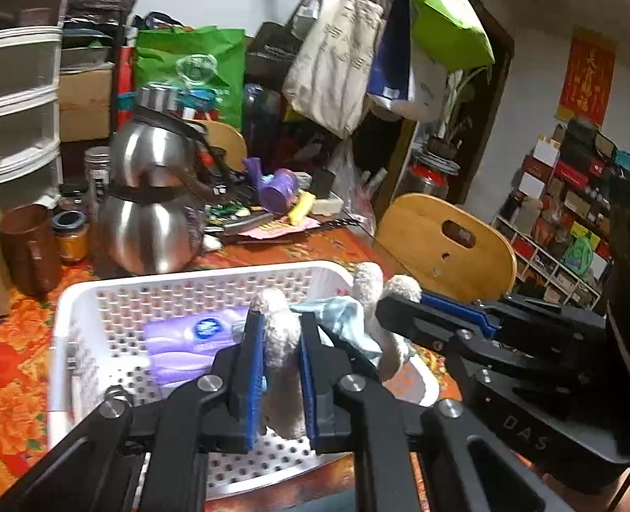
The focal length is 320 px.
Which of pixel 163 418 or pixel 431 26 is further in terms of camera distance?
pixel 431 26

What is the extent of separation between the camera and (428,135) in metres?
2.154

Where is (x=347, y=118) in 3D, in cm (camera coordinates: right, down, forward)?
(9.4, -36.2, 78.7)

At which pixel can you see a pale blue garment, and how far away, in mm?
[352, 325], 153 mm

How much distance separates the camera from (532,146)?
232.9cm

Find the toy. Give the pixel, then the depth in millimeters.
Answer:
[282, 351], 115 millimeters

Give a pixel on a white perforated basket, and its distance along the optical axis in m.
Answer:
(116, 304), 0.269 m

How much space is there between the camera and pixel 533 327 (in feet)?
0.447

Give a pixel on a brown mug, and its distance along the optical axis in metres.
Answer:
(28, 247), 0.290 metres

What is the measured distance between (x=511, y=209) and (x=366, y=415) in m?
2.989

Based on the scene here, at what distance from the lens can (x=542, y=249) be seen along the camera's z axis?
2184 mm

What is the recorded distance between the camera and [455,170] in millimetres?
2001

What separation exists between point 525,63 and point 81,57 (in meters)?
3.410

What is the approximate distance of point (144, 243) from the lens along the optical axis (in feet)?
1.186

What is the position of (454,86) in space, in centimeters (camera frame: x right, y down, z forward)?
(107.9, -122.6, 197.8)

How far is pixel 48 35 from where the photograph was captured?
0.256 m

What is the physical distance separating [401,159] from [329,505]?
223.4 centimetres

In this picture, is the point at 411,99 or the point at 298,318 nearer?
the point at 298,318

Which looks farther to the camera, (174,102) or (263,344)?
(174,102)

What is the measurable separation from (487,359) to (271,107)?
115.0 cm

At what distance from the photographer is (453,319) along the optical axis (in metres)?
0.136

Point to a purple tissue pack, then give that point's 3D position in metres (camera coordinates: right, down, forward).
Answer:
(189,340), at (-0.106, 0.075, 0.253)
